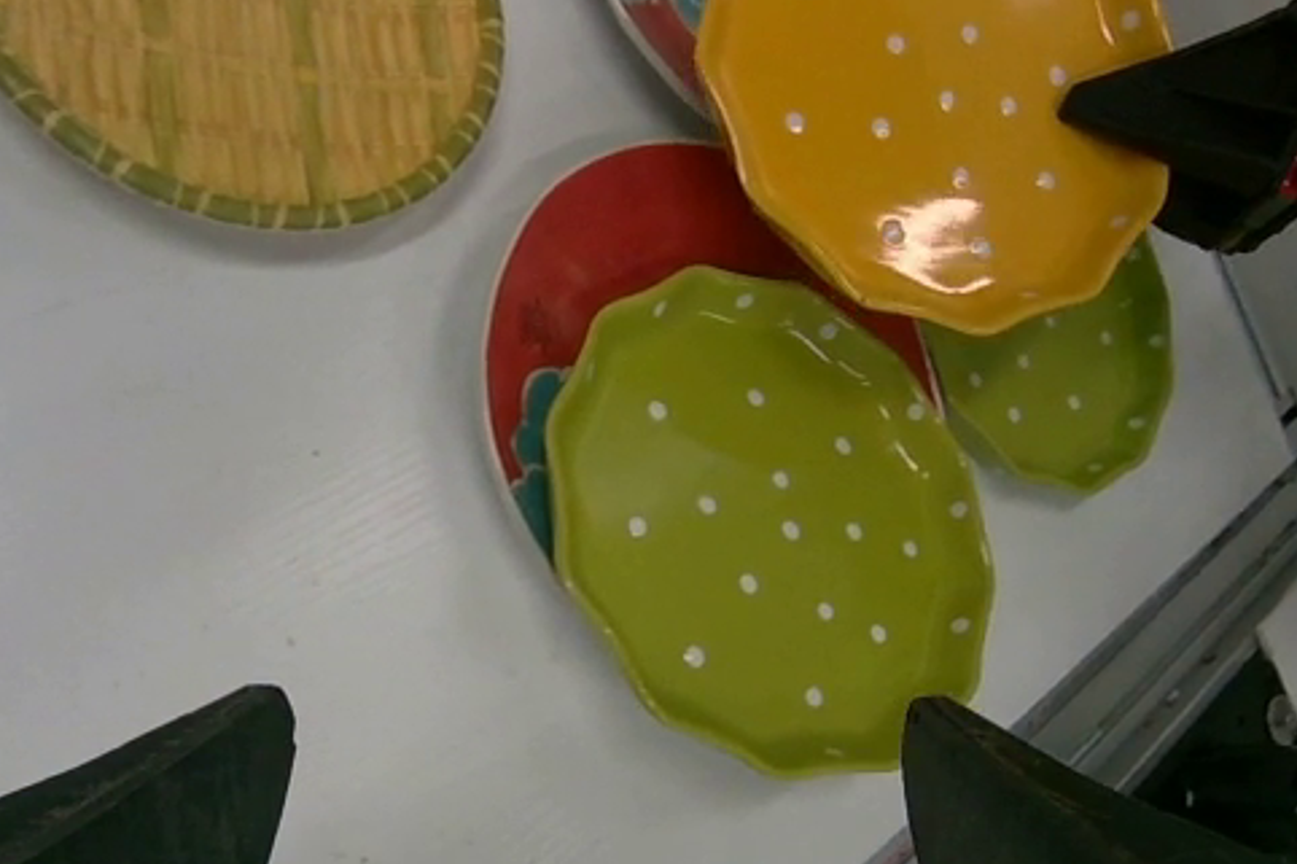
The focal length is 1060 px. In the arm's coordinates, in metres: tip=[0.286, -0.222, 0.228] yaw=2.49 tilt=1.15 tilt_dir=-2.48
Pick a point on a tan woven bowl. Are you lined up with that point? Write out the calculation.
Tan woven bowl: pixel (291, 79)
Where the gripper would land if it went straight down: (279, 761)
Gap right in the image: about -0.016 m
Gap up in the image: about 0.219 m
Image right, in the arm's axes = (cos(yaw), sin(yaw)) = (cos(2.49), sin(2.49)) = (-0.795, 0.606)
Image up, in the arm's axes = (-sin(yaw), cos(yaw)) = (-0.606, -0.795)
Move = gap right * image right + gap up * image up = -0.016 * (-0.795, 0.606) + 0.219 * (-0.606, -0.795) = (-0.120, -0.184) m
Goal = tip + move = (0.286, -0.222) + (-0.120, -0.184) = (0.166, -0.406) m
Length of the move = sqrt((-0.120)^2 + (-0.184)^2) = 0.220 m
Lined up (within 0.02 m)? 0.220 >= 0.02, so no
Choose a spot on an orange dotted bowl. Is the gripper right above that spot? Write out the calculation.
Orange dotted bowl: pixel (889, 71)
Where the gripper would land if it went straight down: (279, 761)
Gap right in the image: about 0.174 m
Gap up in the image: about 0.245 m
Image right, in the arm's axes = (cos(yaw), sin(yaw)) = (cos(2.49), sin(2.49)) = (-0.795, 0.606)
Image up, in the arm's axes = (-sin(yaw), cos(yaw)) = (-0.606, -0.795)
Move = gap right * image right + gap up * image up = 0.174 * (-0.795, 0.606) + 0.245 * (-0.606, -0.795) = (-0.287, -0.089) m
Goal = tip + move = (0.286, -0.222) + (-0.287, -0.089) = (-0.001, -0.311) m
Length of the move = sqrt((-0.287)^2 + (-0.089)^2) = 0.300 m
Lined up (within 0.02 m)? 0.300 >= 0.02, so no
